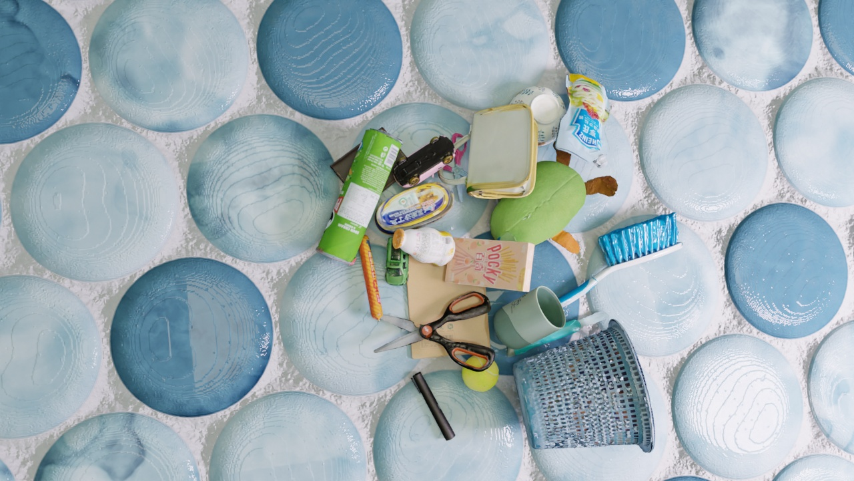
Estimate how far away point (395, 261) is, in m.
1.083
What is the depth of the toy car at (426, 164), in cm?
110.0
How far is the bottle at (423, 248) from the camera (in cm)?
107.7
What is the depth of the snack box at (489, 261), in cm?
107.3
